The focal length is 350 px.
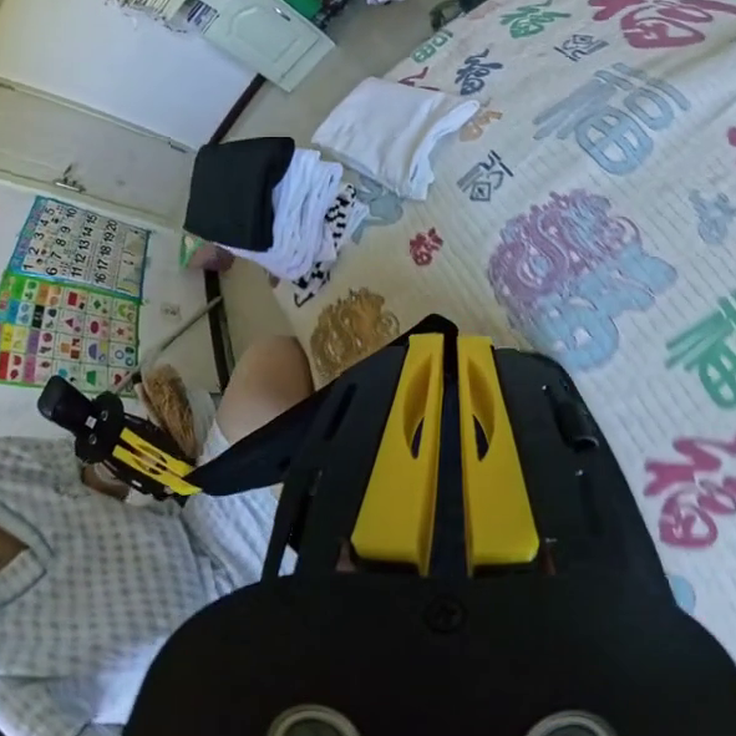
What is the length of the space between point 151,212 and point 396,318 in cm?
206.8

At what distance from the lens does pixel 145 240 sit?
1632 mm

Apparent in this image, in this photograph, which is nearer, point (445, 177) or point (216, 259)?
point (445, 177)

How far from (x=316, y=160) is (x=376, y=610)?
46.3 centimetres

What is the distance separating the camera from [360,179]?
428 millimetres

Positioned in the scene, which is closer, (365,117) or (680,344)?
(680,344)

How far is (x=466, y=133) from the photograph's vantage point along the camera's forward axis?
1.106 feet

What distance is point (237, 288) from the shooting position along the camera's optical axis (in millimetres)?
1702

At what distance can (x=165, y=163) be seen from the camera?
204.0cm

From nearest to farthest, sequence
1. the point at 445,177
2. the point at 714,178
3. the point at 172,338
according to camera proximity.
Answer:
1. the point at 714,178
2. the point at 445,177
3. the point at 172,338

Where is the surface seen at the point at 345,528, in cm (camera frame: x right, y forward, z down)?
(-0.5, 6.6, 3.2)

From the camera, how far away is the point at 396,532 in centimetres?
6.4

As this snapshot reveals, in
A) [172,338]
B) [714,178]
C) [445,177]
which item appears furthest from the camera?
[172,338]

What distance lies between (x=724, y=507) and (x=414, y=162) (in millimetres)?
456

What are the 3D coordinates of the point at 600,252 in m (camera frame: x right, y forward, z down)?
(0.194, 0.240, -0.099)

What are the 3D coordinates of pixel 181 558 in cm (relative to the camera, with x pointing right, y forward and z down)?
(-28.7, 44.8, 27.5)

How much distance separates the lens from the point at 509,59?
30.2 centimetres

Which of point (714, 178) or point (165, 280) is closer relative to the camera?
point (714, 178)

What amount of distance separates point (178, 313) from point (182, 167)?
1.373 m

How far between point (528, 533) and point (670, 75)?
43.0 centimetres

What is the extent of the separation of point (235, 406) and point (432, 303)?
1.057ft

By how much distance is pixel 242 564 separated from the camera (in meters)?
0.460

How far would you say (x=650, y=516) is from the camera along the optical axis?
0.654ft
